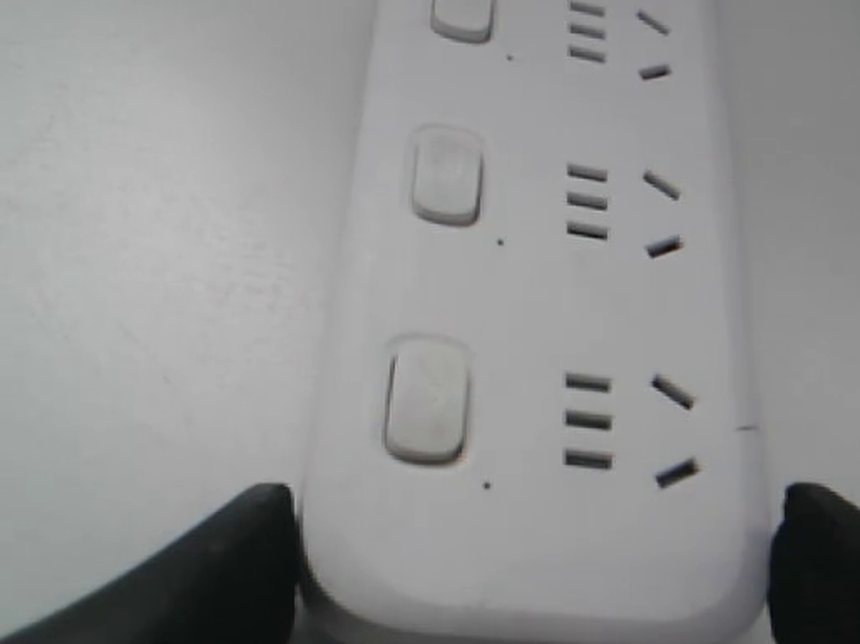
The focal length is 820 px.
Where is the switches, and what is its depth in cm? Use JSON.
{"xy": [427, 400], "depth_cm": 12.3}
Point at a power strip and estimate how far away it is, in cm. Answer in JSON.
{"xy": [536, 564], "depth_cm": 11.5}
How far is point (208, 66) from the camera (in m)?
0.177
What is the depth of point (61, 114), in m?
0.163
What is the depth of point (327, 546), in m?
0.114
